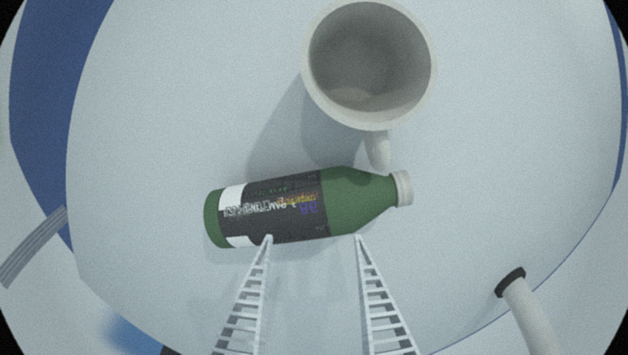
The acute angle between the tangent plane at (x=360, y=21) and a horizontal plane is 85 deg.
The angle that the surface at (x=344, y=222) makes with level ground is 3 deg.
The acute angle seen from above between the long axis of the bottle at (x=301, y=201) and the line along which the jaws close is 12 deg.
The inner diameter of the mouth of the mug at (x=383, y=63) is 7 centimeters.
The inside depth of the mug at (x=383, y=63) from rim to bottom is 6 centimeters.
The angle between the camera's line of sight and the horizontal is 64 deg.
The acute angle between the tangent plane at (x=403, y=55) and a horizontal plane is 85 deg.
